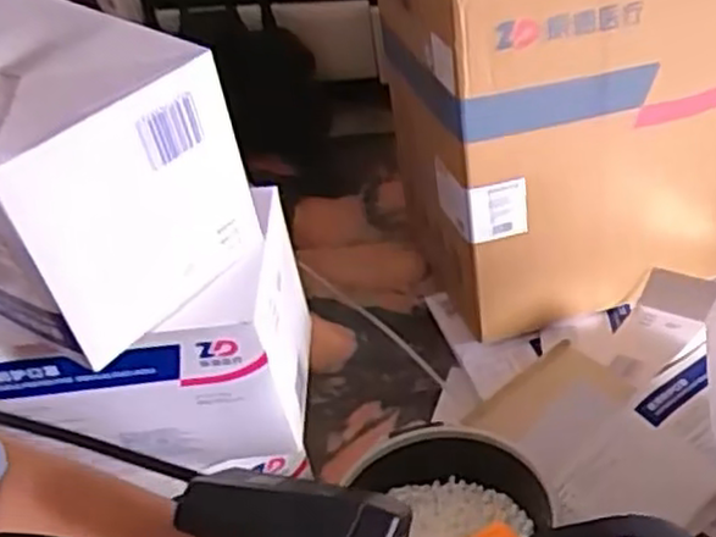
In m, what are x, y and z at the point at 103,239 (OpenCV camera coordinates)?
(-0.176, -0.017, 0.656)

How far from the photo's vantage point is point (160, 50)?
0.68m

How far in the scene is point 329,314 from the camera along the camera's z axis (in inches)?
55.39

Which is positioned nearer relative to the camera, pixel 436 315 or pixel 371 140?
pixel 436 315

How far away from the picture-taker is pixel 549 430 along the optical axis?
43.96 inches

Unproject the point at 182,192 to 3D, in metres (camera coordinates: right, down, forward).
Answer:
(-0.127, -0.054, 0.688)

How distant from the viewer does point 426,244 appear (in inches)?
58.55

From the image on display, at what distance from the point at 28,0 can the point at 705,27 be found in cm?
80.3

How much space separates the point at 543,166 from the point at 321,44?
2.527 feet

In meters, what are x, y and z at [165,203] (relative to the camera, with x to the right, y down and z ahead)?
(-0.138, -0.045, 0.680)

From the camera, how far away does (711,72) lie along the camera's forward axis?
1.13 metres

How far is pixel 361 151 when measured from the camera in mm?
1764

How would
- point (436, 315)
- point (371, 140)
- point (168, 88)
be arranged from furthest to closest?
point (371, 140) → point (436, 315) → point (168, 88)

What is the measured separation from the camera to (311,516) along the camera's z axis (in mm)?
269

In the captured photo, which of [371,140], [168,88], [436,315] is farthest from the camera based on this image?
[371,140]

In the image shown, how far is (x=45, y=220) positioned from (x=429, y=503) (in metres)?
0.53

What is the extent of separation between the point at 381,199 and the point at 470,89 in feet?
1.88

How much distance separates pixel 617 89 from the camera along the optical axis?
1127 millimetres

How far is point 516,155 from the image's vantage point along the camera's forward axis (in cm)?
114.9

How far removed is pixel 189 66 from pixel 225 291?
0.18 m

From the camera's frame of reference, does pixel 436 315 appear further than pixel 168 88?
Yes

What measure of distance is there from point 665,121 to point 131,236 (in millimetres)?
797
